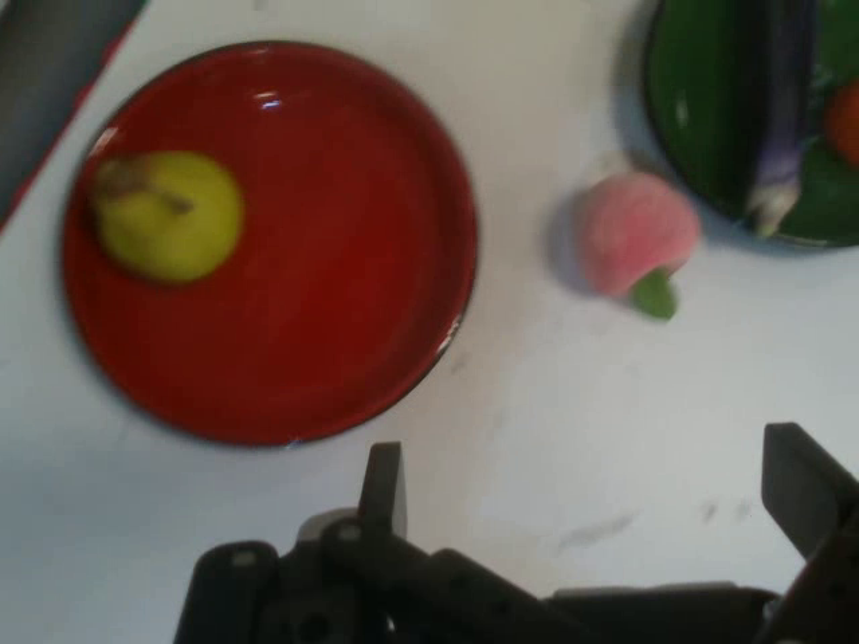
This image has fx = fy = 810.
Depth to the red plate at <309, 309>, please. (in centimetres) about 50 cm
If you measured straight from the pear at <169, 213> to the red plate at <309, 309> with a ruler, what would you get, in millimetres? about 98 mm
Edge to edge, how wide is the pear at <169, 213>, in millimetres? about 83 mm
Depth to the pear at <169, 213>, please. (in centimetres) about 45 cm
